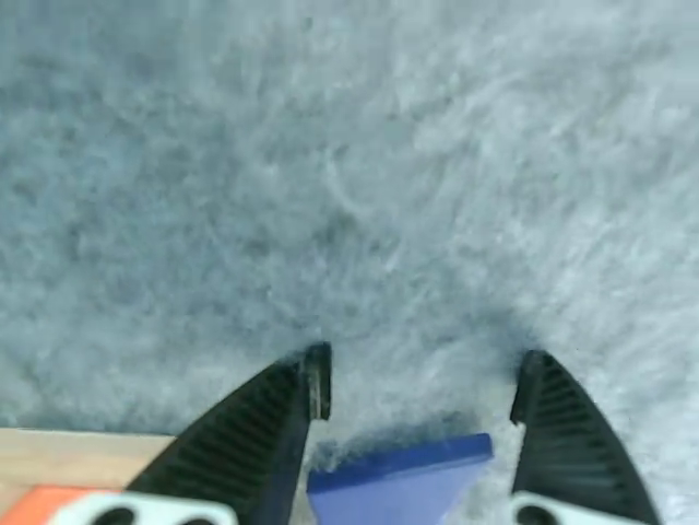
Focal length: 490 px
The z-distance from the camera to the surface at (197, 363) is 12.0 centimeters.
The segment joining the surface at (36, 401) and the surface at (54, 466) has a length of 1.7 centimeters.
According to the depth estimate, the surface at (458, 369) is 11.8 centimeters from the camera.
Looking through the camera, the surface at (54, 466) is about 12.3 centimeters away.
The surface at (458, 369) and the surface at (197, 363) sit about 6.3 centimeters from each other.
